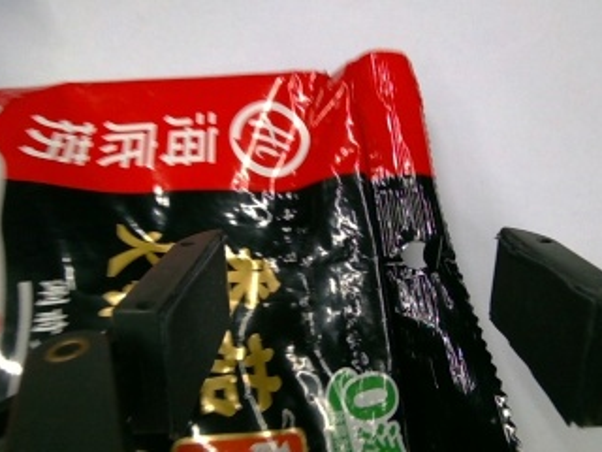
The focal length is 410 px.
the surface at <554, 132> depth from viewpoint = 172 millimeters
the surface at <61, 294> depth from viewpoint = 107 millimeters
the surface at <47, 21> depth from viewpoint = 187 millimeters
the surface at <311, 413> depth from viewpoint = 104 millimeters
